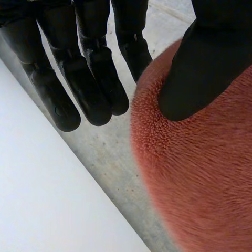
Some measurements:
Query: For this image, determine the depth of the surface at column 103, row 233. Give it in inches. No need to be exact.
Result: about 18 inches
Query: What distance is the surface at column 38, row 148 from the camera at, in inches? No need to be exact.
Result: about 21 inches
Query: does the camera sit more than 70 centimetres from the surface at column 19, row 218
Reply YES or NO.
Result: NO
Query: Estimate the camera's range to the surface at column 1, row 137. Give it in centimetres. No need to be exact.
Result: about 47 centimetres
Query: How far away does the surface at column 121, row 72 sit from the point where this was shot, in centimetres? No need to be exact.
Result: about 70 centimetres
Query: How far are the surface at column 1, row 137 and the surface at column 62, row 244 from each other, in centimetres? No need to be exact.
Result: about 28 centimetres
